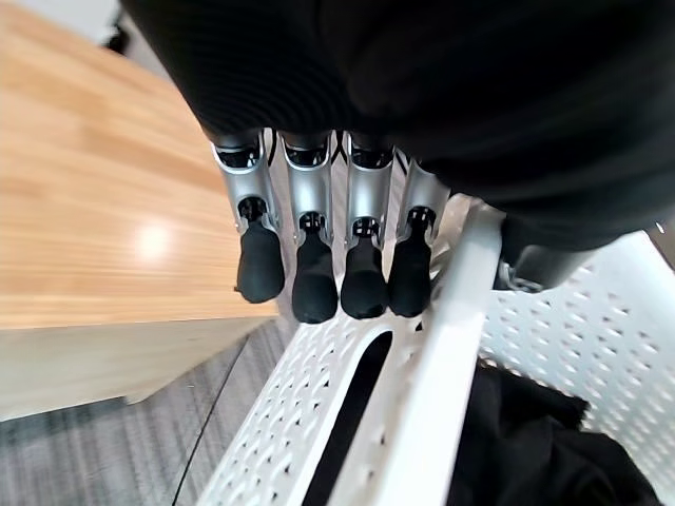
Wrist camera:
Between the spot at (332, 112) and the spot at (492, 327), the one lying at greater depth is the spot at (492, 327).
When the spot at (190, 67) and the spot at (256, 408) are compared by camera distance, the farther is the spot at (256, 408).
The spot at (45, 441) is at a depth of 48.9 centimetres.
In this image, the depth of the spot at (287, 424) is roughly 17.8 centimetres.
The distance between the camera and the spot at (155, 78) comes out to 44.2 centimetres.
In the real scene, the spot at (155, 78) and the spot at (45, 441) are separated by 54.6 centimetres, point to point.
